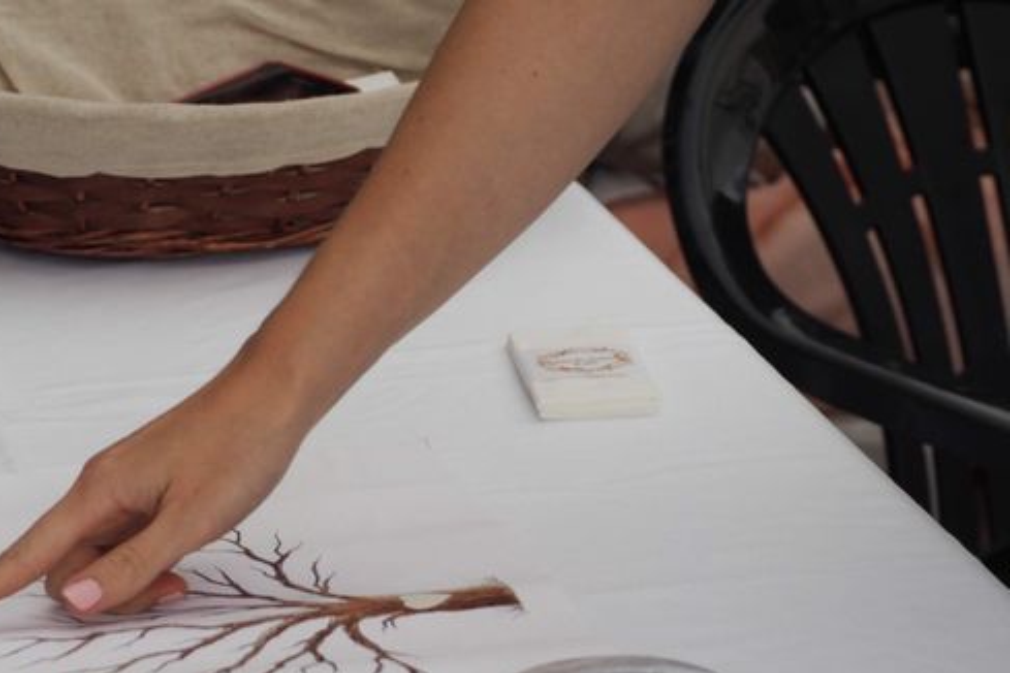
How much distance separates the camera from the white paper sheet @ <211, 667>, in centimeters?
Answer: 134 cm
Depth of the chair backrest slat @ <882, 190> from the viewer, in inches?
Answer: 78 in
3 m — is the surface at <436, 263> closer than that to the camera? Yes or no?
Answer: Yes
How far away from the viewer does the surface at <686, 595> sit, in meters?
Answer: 1.41 m
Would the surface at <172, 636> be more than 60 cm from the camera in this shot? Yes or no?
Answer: Yes
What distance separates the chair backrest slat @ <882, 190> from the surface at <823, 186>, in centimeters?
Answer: 3 cm
